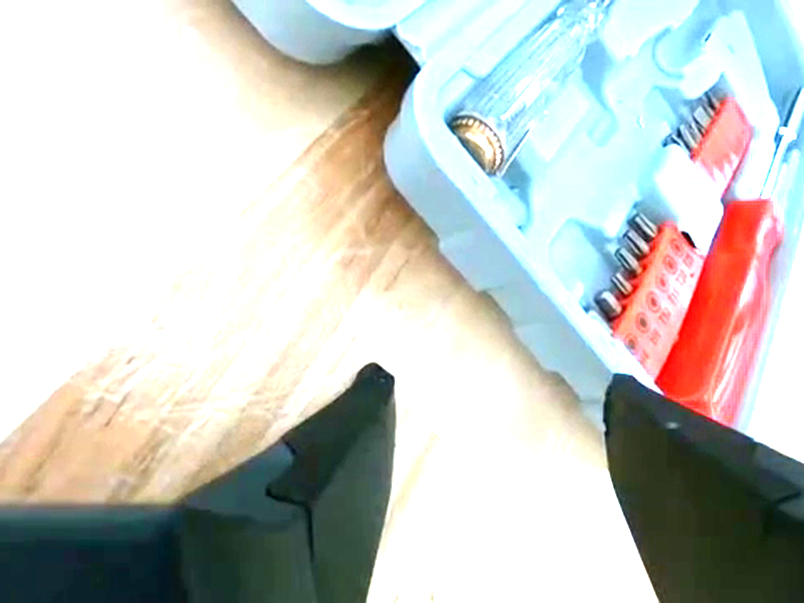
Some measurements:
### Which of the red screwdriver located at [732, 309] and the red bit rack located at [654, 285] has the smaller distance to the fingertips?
Considering the red screwdriver located at [732, 309] and the red bit rack located at [654, 285], the one nearest the gripper tips turns out to be the red bit rack.

